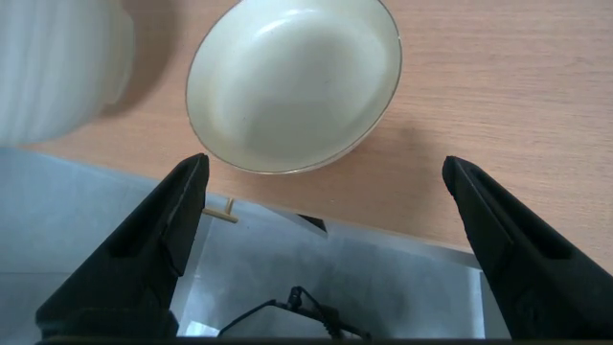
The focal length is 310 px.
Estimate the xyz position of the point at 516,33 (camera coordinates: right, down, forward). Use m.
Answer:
(0.142, -0.094, 0.211)

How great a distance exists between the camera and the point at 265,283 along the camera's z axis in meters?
0.985

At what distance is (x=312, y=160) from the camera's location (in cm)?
19.9

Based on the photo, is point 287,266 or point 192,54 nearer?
point 192,54

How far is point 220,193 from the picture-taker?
0.222 meters

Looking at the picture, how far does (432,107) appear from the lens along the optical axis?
0.206 metres

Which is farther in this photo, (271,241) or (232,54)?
(271,241)

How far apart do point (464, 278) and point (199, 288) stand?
0.814 metres

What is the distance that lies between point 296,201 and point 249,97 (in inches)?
3.67

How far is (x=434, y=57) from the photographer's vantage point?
0.720 ft

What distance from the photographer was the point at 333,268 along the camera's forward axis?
3.075 ft

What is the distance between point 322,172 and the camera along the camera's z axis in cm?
20.9

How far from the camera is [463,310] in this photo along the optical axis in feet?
2.667

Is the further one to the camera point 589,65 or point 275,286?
point 275,286

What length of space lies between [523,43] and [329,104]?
0.134 meters

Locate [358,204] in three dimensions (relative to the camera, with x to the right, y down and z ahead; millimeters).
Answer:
(32, 20, 195)

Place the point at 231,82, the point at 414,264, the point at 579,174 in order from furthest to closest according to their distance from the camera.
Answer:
the point at 414,264 > the point at 231,82 > the point at 579,174

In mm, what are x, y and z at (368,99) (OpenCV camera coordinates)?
(43, -51, 219)

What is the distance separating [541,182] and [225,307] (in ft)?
3.326

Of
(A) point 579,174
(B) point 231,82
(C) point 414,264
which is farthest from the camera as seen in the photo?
(C) point 414,264

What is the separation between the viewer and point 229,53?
0.780ft

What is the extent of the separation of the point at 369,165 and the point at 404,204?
33 mm

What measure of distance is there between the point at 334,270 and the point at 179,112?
78.2 cm
